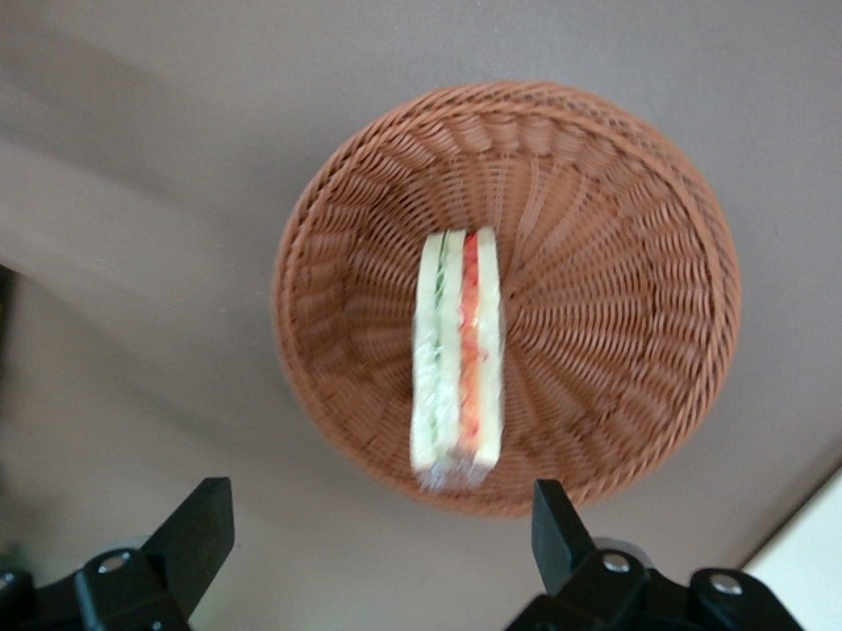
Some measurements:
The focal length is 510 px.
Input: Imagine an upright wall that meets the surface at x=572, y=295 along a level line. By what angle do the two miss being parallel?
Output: 87 degrees.
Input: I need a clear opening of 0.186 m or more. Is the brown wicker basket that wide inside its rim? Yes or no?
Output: Yes.
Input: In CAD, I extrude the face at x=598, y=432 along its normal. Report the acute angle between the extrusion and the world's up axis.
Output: 53 degrees.
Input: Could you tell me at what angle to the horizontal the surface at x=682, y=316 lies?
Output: 64 degrees.
